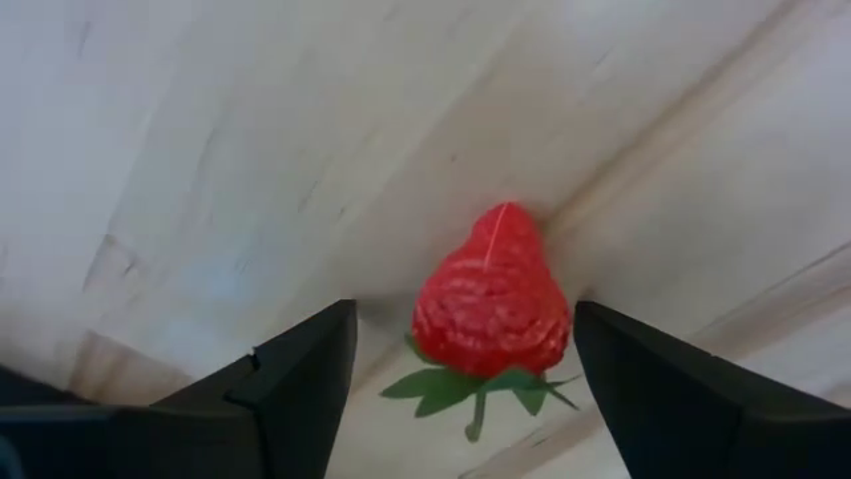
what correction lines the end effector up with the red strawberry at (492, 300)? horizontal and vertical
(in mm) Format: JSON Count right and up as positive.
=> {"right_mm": 2, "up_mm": 18}
